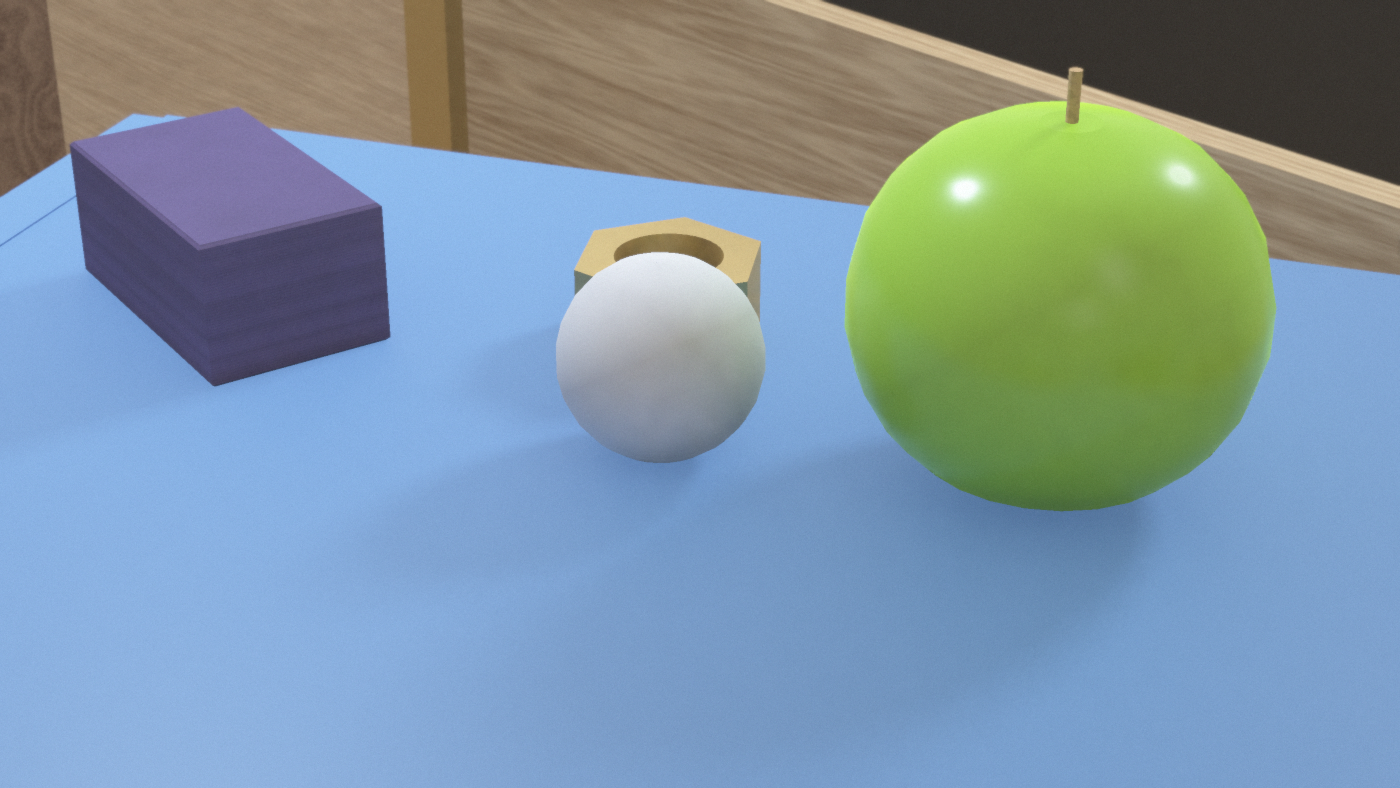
[request] Find the real distance, not the image one, between the ball at (660, 357) and the box at (232, 243).
[reply] Looks like 4.1 inches.
[request] I'd like the distance from the camera to the ball at (660, 357).
[reply] Around 17.7 inches.
[request] How far does the box at (232, 243) lie from the point of view of this shot?
[reply] I'd say 19.4 inches.
